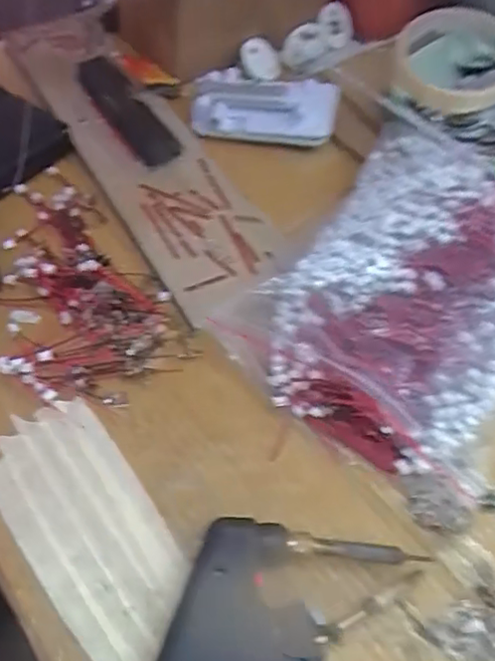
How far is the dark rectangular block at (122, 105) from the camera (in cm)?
51.4
